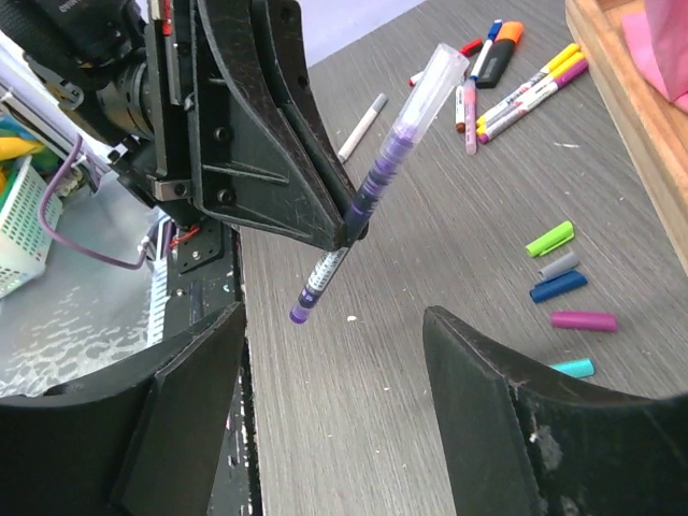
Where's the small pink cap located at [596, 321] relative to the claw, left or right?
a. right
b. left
a
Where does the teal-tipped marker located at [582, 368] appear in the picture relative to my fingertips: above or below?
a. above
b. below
b
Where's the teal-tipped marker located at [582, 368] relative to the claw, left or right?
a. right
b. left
a
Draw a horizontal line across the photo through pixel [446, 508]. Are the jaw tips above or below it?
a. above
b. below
a
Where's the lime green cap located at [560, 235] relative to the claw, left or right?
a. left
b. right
b
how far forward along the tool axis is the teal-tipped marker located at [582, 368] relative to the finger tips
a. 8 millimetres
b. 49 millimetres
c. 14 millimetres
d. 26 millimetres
b
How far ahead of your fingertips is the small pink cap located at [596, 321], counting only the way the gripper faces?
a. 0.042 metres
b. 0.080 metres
b
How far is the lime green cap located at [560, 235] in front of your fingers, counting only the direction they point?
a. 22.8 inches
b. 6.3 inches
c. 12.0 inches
b
